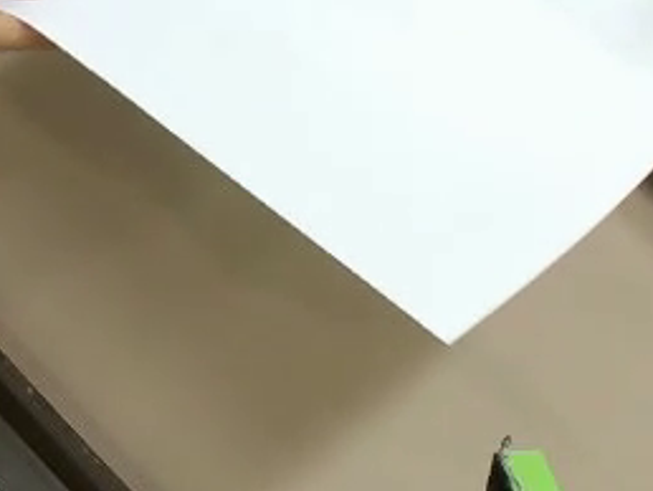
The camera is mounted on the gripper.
**Question:** Need to know if the surface at (170, 145) is further from the camera than the surface at (639, 64). Answer yes or no.
**Answer:** No.

**Question:** Which sits in front relative to the camera, the surface at (611, 272) or the surface at (449, 459)?
**Answer:** The surface at (449, 459).

**Question:** So how far away from us is the surface at (373, 254) in this picture? Answer in cm. No need to be exact.
**Answer:** 37 cm.

**Question:** At what distance from the camera does the surface at (249, 31) appear? Answer in cm. No need to be exact.
**Answer:** 40 cm.

**Question:** Can you tell how far the surface at (13, 145) is from the camera? Answer in cm. No need to be exact.
**Answer:** 53 cm.

**Question:** How far apart, point to point, are the surface at (449, 459) and the surface at (13, 145)? Answer in cm. No need to be exact.
**Answer:** 32 cm.

